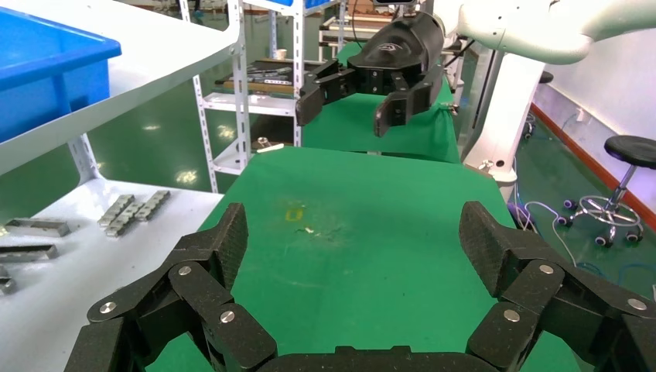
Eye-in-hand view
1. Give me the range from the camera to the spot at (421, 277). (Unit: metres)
Roughly 0.556 metres from the viewpoint.
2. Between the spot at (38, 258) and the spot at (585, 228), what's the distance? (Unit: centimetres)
Straight line: 291.4 centimetres.
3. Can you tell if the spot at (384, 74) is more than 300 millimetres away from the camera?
Yes
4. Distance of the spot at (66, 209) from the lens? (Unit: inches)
34.3 inches from the camera.
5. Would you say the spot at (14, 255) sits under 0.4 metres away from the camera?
No
